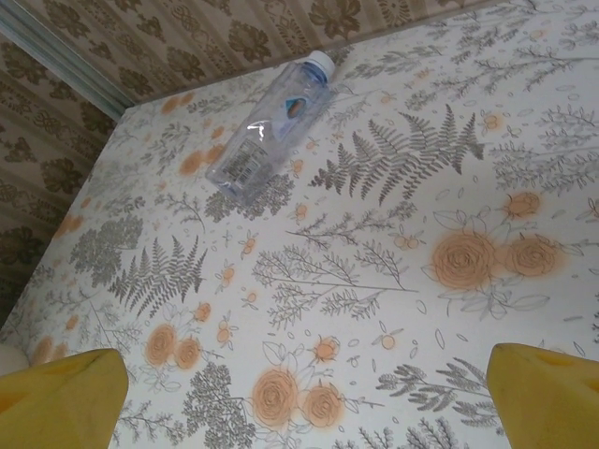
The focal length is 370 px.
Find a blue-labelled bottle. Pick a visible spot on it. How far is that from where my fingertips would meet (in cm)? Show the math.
Where the fingertips would meet: at (306, 363), depth ≈ 9.3 cm
Blue-labelled bottle: at (258, 149), depth ≈ 35.8 cm
Forward = object depth - fingertip depth = 35.8 - 9.3 = 26.5 cm
Right of the fingertips ≈ -4.4 cm
Down from the fingertips ≈ -10.9 cm
Straight-line distance = sqrt(forward^2 + right^2 + down^2) = sqrt(26.5^2 + (-4.4)^2 + (-10.9)^2) = 29.0 cm
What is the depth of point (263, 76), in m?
0.503
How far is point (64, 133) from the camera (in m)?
0.666
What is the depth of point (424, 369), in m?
0.235
